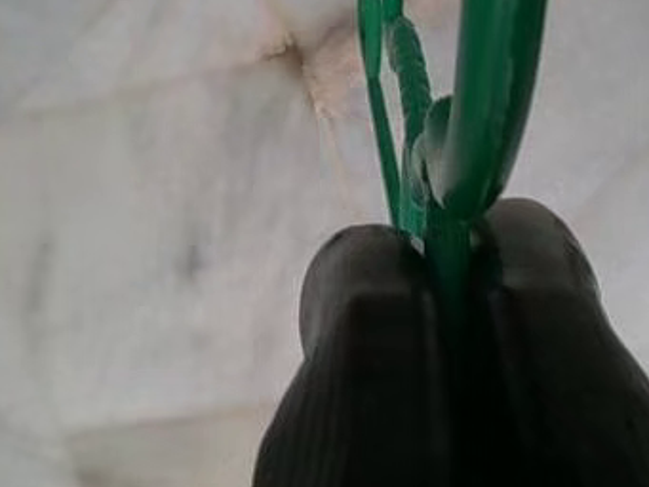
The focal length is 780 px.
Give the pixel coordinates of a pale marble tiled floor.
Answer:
[21,58]

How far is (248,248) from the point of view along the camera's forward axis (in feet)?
2.356

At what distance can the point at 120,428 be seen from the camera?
82.4 cm

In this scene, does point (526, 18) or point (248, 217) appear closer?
point (526, 18)

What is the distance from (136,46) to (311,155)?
0.632ft

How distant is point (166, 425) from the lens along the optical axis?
80.3cm

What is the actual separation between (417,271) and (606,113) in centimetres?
57.4

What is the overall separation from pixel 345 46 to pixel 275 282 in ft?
0.735

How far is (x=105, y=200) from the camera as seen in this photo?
75.5 cm

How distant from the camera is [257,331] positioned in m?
0.740

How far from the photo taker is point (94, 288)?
78.8 cm

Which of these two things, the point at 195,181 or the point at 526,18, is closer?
the point at 526,18

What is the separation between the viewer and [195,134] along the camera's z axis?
0.702 meters

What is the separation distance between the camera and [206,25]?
0.680 meters

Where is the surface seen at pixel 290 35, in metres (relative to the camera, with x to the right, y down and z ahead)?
(-0.028, -0.179, 0.658)

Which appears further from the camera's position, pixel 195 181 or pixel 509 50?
pixel 195 181

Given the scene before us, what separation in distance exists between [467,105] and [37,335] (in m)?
0.835

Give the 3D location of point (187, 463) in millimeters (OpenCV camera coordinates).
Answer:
(-137, 223, 807)
